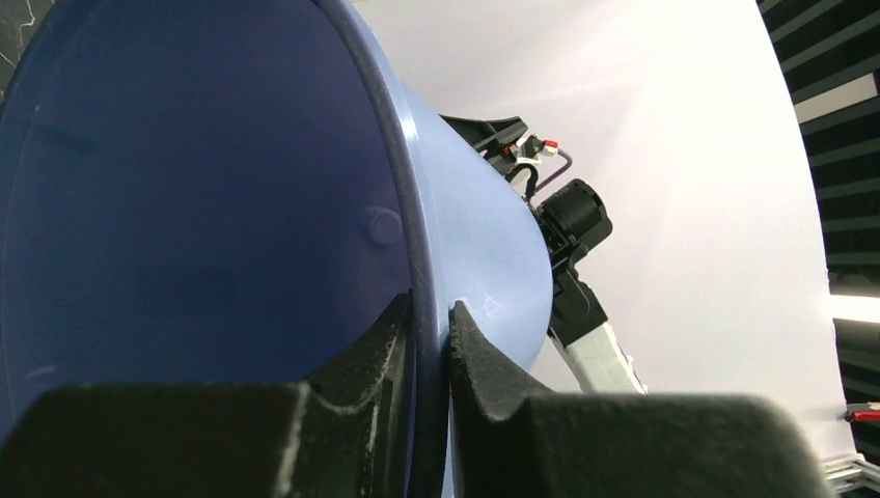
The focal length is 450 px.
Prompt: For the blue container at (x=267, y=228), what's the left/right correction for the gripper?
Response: Looks like 0.064 metres to the left.

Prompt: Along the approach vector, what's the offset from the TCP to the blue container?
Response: I'd say 0.040 metres.

